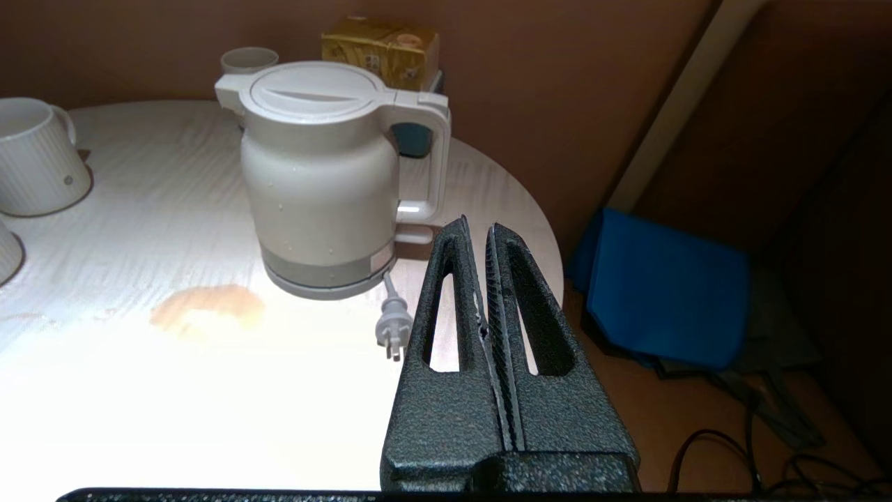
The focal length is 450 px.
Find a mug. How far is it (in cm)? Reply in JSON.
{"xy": [44, 175], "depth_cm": 47.5}
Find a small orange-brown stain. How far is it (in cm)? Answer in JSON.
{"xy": [205, 312], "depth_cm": 42.5}
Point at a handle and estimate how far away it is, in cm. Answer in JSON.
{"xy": [419, 109], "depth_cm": 35.4}
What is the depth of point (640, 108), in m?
0.74
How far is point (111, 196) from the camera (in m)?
0.53
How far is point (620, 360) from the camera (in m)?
0.79
